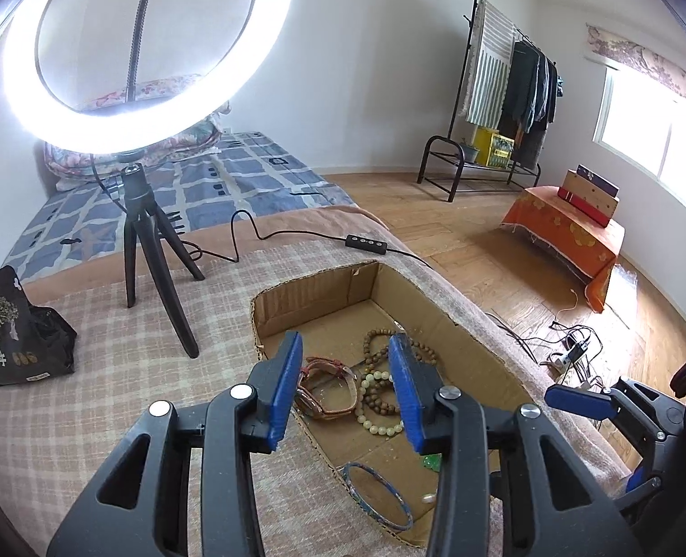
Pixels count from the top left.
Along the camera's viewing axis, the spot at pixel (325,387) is 10.1in out.
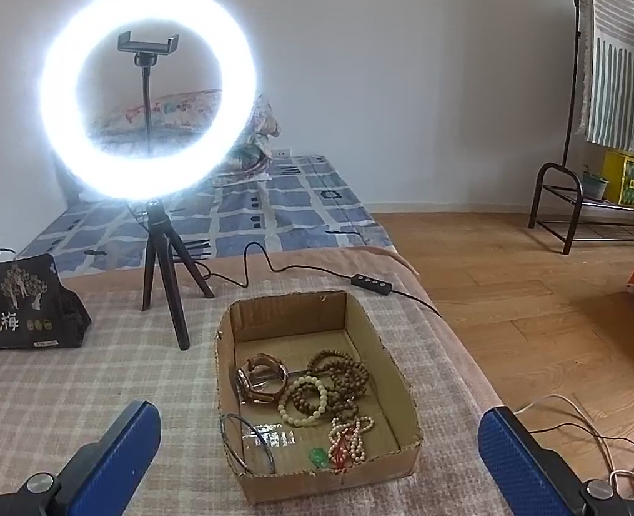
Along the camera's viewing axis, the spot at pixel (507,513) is 10.8in out.
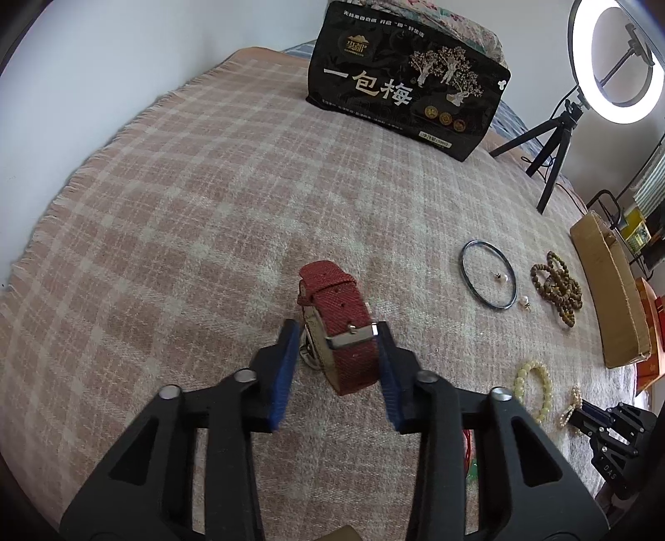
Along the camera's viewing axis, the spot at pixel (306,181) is 7.9in out.
